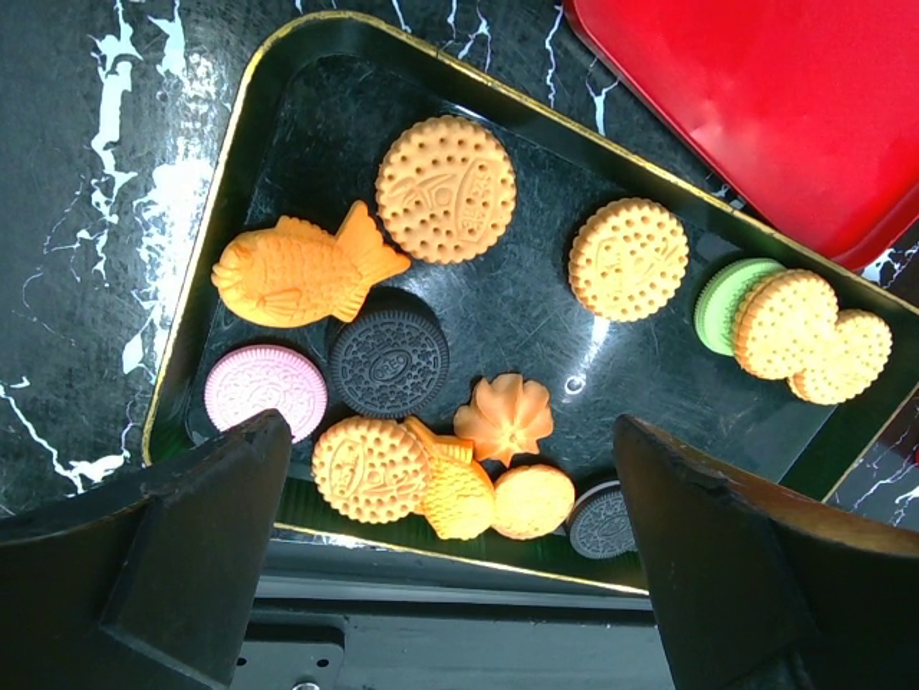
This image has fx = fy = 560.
Which side should I shove the black gold-rimmed tray near <216, 246> from, right or left, so it slides out of the frame across the closer side edge?
a: right
b: left
a: right
To blur out the part of the black gold-rimmed tray near <216, 246> for privacy, which half of the image can stay sharp, right or left?
a: left
b: right
b: right
